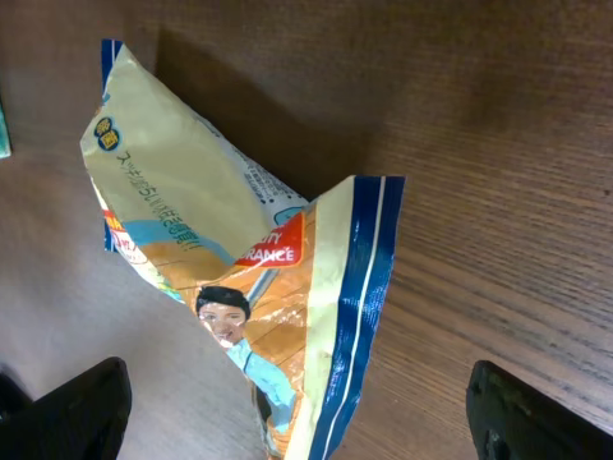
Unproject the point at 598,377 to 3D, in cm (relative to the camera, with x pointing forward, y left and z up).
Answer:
(14.7, -10.3, -5.2)

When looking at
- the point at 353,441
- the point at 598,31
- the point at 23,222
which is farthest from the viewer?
the point at 23,222

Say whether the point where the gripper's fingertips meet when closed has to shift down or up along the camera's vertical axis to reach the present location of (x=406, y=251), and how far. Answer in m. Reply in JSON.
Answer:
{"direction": "up", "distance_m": 0.026}

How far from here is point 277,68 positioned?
0.193 m

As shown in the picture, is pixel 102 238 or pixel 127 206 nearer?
pixel 127 206

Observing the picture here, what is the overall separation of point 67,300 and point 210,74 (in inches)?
10.62

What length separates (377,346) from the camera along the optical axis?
19.6 centimetres

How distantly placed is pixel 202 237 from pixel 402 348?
10.2cm

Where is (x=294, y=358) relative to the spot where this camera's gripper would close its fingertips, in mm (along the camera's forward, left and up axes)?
(42, 2, -8)

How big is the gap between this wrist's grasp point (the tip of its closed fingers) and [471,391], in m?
0.040

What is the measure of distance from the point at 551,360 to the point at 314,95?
0.143 m

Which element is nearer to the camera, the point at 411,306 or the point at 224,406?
the point at 411,306

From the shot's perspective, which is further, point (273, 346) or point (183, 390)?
point (183, 390)

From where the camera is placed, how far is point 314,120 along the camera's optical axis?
0.618 feet

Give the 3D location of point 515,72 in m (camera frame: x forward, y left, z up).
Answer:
(0.141, -0.071, 0.054)

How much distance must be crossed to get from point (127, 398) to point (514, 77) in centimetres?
15.2

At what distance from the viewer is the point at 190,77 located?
0.226 meters

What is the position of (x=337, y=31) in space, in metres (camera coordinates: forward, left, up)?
(0.173, -0.013, 0.083)

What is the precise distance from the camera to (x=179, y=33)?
22.4 cm

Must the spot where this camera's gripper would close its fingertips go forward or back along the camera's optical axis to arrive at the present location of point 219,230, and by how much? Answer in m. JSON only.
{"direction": "forward", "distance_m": 0.078}

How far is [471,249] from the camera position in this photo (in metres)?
0.162

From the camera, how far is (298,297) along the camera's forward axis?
0.431 ft

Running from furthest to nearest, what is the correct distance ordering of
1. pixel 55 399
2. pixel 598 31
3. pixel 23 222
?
pixel 23 222 > pixel 598 31 > pixel 55 399

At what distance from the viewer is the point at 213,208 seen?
0.178 m

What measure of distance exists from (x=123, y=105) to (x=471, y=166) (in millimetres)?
163

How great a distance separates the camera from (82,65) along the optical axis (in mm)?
280

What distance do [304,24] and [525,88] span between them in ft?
0.312
